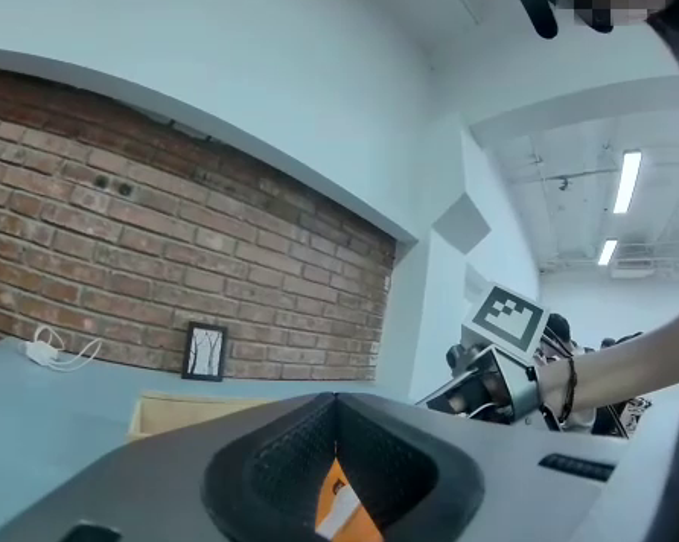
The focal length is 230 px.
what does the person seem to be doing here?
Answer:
operating a hand-held gripper
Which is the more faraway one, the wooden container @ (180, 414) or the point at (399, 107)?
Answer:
The point at (399, 107) is further.
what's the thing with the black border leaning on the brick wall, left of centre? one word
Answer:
picture
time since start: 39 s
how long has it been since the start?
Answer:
39 seconds
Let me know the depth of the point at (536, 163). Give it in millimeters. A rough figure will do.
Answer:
That's 2161 millimetres.
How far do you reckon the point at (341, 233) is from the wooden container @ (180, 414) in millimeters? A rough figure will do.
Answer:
Roughly 791 millimetres in a straight line.
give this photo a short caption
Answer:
gripper view of a brick-walled room
